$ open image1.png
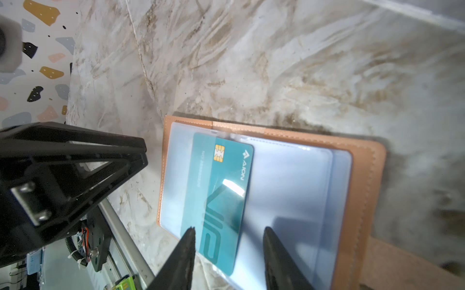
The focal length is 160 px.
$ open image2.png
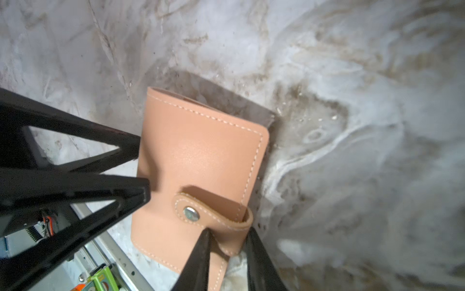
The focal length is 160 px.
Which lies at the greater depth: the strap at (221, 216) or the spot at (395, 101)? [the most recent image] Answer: strap at (221, 216)
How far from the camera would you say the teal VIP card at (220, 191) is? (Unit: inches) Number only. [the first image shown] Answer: 4.6
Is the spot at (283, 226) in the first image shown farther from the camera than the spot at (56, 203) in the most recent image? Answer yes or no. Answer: Yes.
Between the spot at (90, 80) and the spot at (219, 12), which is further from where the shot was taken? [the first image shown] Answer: spot at (90, 80)
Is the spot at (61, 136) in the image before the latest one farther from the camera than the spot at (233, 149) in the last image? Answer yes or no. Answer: Yes.
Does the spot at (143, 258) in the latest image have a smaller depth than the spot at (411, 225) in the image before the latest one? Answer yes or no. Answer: No.
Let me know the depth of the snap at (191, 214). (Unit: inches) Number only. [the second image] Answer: 3.4
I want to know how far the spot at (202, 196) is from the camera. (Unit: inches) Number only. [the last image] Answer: 3.4
